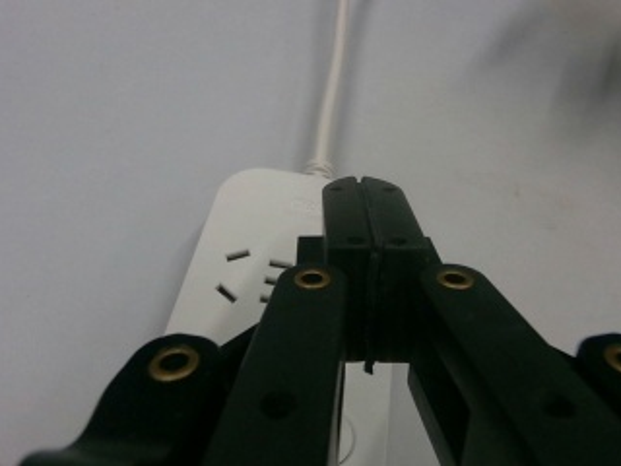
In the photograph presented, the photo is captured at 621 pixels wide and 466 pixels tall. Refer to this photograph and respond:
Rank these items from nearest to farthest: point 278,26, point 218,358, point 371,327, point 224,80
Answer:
point 218,358
point 371,327
point 224,80
point 278,26

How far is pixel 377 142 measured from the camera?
0.714 feet

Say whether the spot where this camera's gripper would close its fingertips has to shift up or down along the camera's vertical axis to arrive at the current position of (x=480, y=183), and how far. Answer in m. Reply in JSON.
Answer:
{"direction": "up", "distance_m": 0.027}

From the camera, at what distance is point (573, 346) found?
0.540ft

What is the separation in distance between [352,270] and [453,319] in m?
0.02

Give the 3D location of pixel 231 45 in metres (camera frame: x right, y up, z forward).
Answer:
(-0.046, 0.111, 0.251)

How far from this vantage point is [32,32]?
0.24 meters

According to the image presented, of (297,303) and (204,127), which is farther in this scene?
(204,127)

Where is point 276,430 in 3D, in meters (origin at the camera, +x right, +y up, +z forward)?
(-0.004, -0.023, 0.048)

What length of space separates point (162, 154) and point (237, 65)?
7.7cm

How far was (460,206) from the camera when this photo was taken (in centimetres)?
19.9

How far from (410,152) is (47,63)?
0.20 m

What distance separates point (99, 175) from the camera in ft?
0.63

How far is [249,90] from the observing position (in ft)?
0.76

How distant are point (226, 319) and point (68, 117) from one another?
0.488 feet

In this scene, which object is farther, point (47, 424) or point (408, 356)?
point (47, 424)

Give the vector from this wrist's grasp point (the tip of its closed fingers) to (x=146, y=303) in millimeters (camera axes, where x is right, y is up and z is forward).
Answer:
(-77, -25, 51)

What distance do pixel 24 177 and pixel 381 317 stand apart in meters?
0.18

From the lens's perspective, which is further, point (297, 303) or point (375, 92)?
point (375, 92)

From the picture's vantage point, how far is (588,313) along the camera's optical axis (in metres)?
0.17

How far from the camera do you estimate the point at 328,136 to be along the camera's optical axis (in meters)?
0.21

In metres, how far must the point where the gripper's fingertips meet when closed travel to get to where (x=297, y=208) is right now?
0.05

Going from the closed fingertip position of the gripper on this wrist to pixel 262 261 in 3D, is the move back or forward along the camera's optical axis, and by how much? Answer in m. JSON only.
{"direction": "forward", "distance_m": 0.029}

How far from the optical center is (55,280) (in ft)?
0.54

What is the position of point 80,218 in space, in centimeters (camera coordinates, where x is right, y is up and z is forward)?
(-9.6, 0.6, 18.0)

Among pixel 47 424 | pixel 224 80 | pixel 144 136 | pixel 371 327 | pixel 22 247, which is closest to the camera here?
pixel 371 327

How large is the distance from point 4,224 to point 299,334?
0.17m
